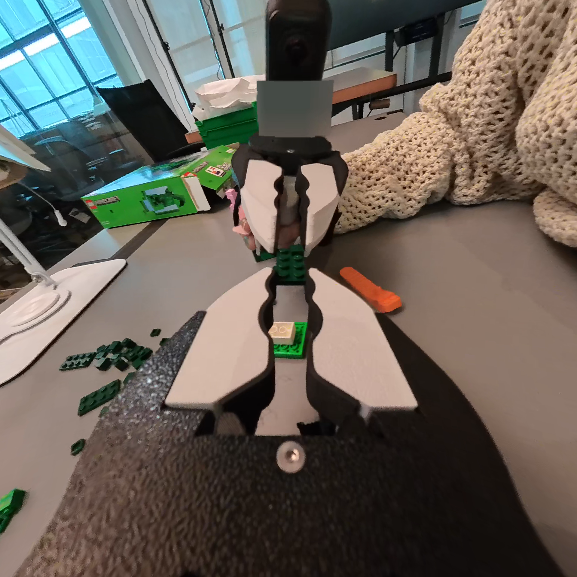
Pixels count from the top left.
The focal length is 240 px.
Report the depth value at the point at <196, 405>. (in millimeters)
It's roughly 63 mm from the lens.
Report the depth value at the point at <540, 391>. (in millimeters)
It's roughly 138 mm from the lens.
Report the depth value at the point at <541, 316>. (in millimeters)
It's roughly 170 mm from the lens.
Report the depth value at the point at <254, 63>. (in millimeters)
It's roughly 3422 mm from the lens.
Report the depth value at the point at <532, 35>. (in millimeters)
It's roughly 172 mm from the lens.
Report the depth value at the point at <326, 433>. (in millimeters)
It's roughly 148 mm from the lens.
